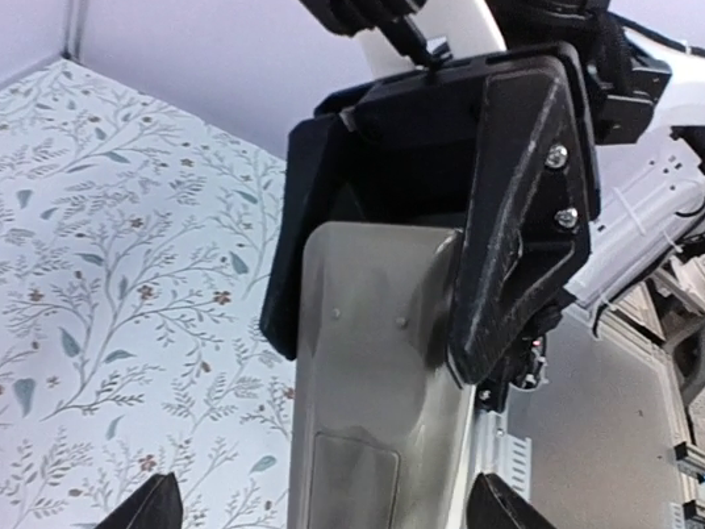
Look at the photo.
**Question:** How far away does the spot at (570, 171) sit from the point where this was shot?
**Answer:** About 116 millimeters.

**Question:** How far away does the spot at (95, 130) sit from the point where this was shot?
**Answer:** About 498 millimeters.

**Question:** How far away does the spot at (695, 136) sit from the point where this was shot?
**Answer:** About 342 millimeters.

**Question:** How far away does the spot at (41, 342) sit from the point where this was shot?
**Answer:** About 310 millimeters.

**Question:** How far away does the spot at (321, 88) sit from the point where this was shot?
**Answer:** About 601 millimeters.

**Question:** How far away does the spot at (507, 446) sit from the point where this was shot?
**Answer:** About 455 millimeters.

